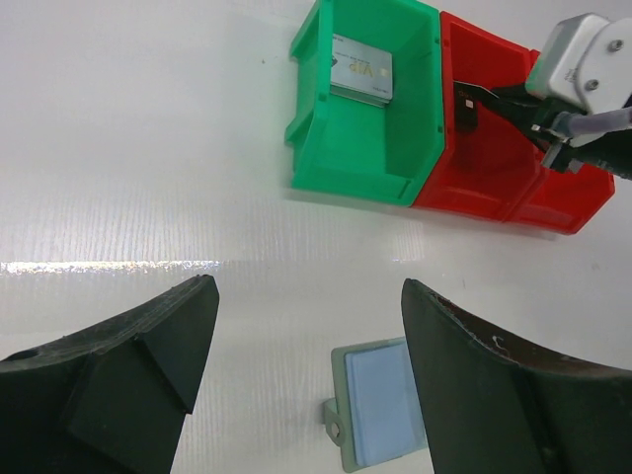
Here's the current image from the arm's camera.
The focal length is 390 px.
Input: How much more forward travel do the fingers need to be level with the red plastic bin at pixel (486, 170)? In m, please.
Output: 0.253
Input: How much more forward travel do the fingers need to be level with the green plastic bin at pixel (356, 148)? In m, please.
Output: 0.231
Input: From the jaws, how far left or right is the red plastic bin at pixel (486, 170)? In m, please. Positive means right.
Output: +0.187
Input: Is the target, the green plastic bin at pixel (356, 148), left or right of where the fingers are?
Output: right
